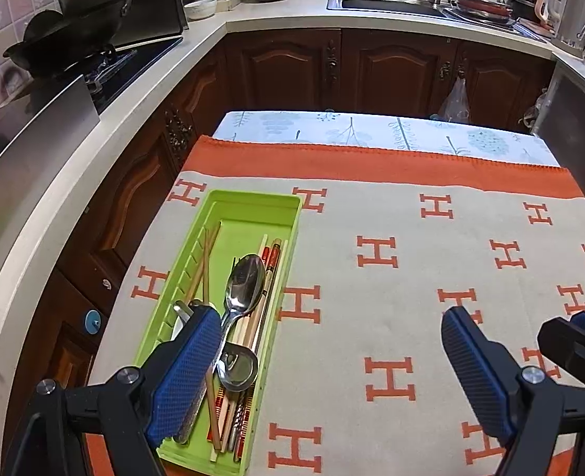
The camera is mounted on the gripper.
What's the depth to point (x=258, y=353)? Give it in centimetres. 29.2 centimetres
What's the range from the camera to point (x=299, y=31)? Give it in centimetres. 81.4 centimetres
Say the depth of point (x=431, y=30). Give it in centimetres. 75.3 centimetres
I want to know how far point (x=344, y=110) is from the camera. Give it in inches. 40.1 inches
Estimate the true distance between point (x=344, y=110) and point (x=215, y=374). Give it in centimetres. 95.3 centimetres
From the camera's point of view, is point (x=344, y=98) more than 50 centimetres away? yes
